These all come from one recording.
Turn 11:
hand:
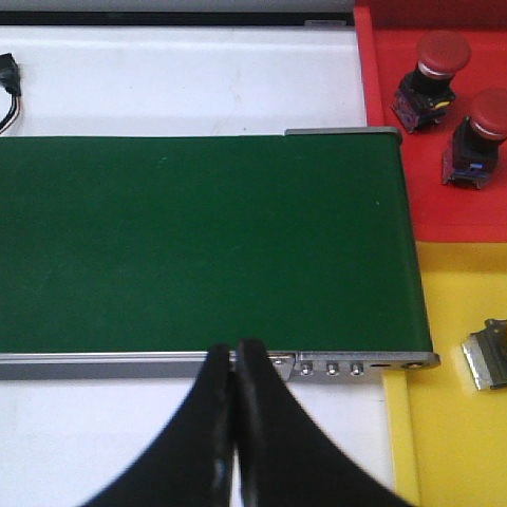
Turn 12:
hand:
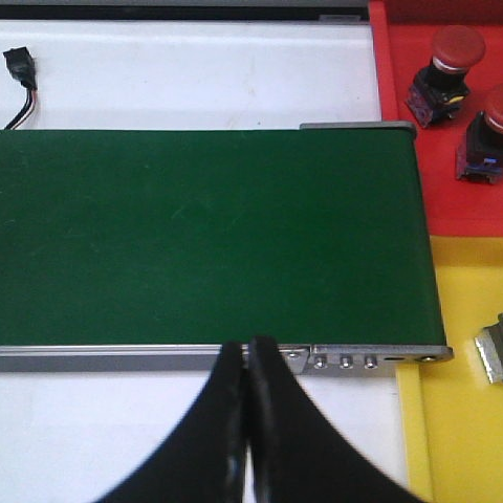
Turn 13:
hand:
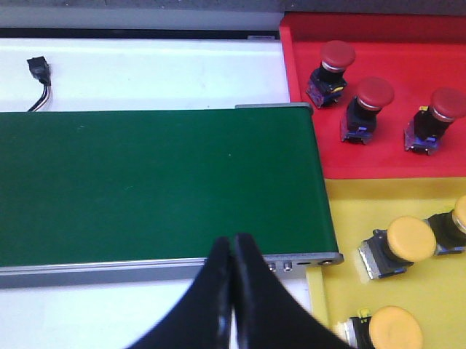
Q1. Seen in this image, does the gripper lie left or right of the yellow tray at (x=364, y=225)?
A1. left

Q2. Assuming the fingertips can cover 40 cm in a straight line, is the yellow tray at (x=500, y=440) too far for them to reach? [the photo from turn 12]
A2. No

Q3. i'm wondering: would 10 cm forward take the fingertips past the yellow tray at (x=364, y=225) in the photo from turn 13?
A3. No

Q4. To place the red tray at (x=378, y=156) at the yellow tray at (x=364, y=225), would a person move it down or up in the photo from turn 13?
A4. down

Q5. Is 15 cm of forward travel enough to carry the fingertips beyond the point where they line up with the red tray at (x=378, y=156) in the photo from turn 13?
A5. No

